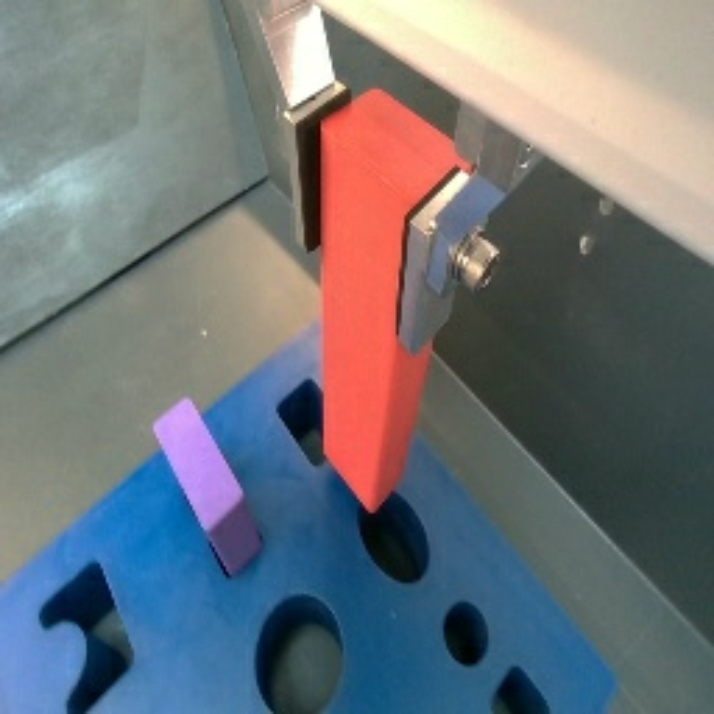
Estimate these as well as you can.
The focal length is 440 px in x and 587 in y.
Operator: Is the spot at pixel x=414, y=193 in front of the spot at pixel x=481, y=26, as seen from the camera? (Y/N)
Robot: N
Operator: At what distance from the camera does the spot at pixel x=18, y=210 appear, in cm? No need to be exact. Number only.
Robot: 36
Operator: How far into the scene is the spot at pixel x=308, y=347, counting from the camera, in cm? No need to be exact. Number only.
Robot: 30
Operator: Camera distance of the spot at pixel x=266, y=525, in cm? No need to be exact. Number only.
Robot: 24
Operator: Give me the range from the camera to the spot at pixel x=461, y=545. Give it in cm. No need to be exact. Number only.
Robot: 24
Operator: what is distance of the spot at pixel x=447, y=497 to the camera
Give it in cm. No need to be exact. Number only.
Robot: 25
